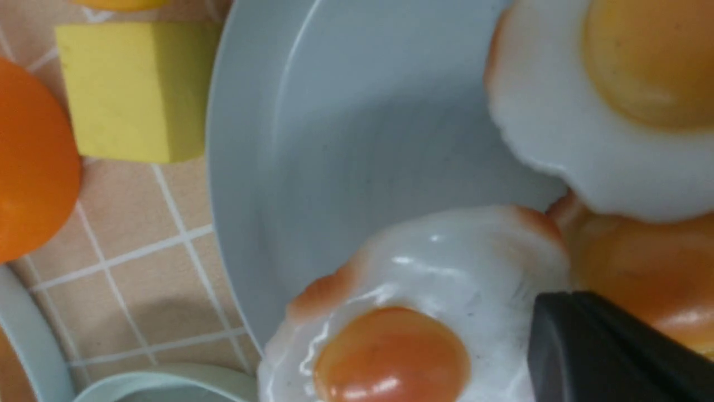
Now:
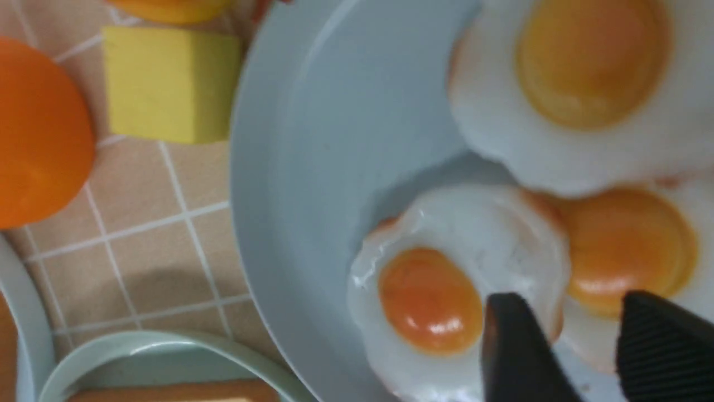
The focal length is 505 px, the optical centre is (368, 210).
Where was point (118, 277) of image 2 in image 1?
[123, 307]
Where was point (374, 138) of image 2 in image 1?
[394, 147]
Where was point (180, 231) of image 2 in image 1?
[180, 255]
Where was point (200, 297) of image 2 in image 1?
[210, 327]
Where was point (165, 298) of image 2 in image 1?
[173, 328]
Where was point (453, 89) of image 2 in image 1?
[493, 82]
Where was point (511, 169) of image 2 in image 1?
[576, 185]
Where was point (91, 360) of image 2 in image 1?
[102, 395]
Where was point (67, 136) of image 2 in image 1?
[44, 158]
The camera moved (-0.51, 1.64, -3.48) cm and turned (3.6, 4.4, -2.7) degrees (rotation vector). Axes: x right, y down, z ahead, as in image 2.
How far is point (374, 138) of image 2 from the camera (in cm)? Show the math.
In image 1: (394, 147)
Lens distortion: small
With the camera's turn undone = (394, 147) rotated by (-3.6, -4.4, 2.7) degrees = (357, 179)
Disparity in y = 179 - 138 = 41 px
Pixels from centre = 179 - 210 = -31 px
Depth = (focal length * move down - pixels from centre * move ahead) / disparity = (505 * 1.64 - (-31) * (-3.48)) / 41 = (828.2 - 107.88) / 41 = 720.32 / 41 = 17.6 cm
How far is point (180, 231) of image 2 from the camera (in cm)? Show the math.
In image 1: (180, 255)
Lens distortion: small
With the camera's turn undone = (180, 255) rotated by (-3.6, -4.4, 2.7) degrees = (130, 279)
Disparity in x = 130 - 180 = -50 px
Pixels from centre = 130 - 368 = -238 px
Depth = (focal length * move right - pixels from centre * move ahead) / disparity = (505 * (-0.51) - (-238) * (-3.48)) / (-50) = (-257.55 - 828.24) / (-50) = -1085.79 / (-50) = 21.7 cm
